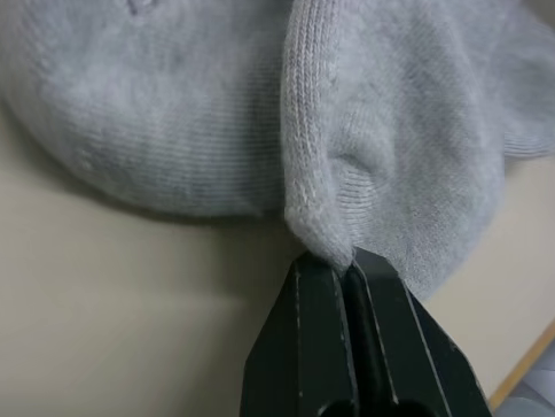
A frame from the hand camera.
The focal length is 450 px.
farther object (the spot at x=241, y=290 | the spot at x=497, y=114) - The spot at x=497, y=114
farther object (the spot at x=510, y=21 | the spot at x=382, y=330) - The spot at x=510, y=21
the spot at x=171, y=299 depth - 8.5 centimeters
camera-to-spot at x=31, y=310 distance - 7.5 centimeters
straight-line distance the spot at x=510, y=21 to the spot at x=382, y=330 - 12.5 centimeters
